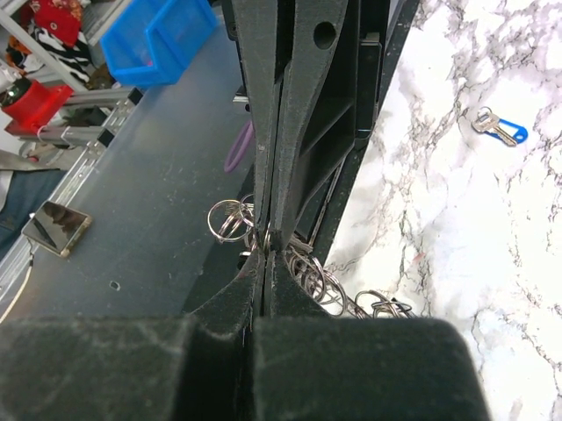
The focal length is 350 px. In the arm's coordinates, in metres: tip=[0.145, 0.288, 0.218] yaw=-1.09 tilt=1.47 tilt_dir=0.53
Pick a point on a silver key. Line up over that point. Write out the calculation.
Silver key: at (486, 122)
Where the gripper would land: (365, 352)
Offset right in the image ~ 0.167 m
Offset up in the image ~ 0.223 m
Image right, in the arm's axes = (cos(yaw), sin(yaw)) = (cos(-1.09), sin(-1.09)) = (0.462, -0.887)
Image up, in the arm's axes = (-sin(yaw), cos(yaw)) = (0.887, 0.462)
Move = offset right * image right + offset up * image up = 0.167 * (0.462, -0.887) + 0.223 * (0.887, 0.462) = (0.275, -0.045) m
New position = tip + move = (0.145, 0.288) + (0.275, -0.045) = (0.420, 0.243) m
Distance to move = sqrt(0.275**2 + (-0.045)**2) = 0.279 m
Lined up before the move (within 0.02 m)? 0.279 >= 0.02, so no
